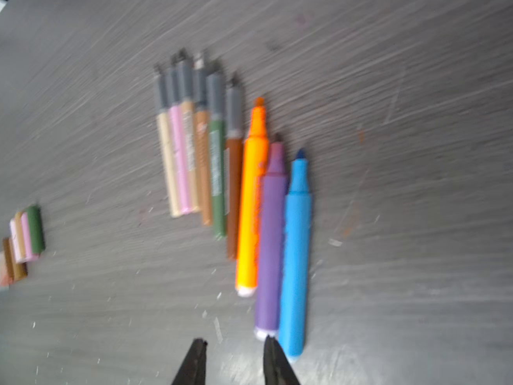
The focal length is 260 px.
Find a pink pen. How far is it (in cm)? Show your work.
Location: (173, 94)
Endpoints: (173, 56), (190, 211)
Size in the image = √((190 − 173)² + (211 − 56)²) = 156 px
Physical size ≈ 12.6 cm
Depth = focal length × physical size ÷ size in the image = 260 × 12.6 ÷ 156 = 21.0 cm
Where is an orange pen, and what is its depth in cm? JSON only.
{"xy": [257, 143], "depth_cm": 17.1}
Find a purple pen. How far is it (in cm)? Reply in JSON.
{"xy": [275, 178], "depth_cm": 16.4}
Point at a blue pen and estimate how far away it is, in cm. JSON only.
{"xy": [298, 196], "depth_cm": 15.7}
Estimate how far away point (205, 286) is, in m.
0.210
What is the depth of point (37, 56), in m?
0.352
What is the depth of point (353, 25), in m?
0.154
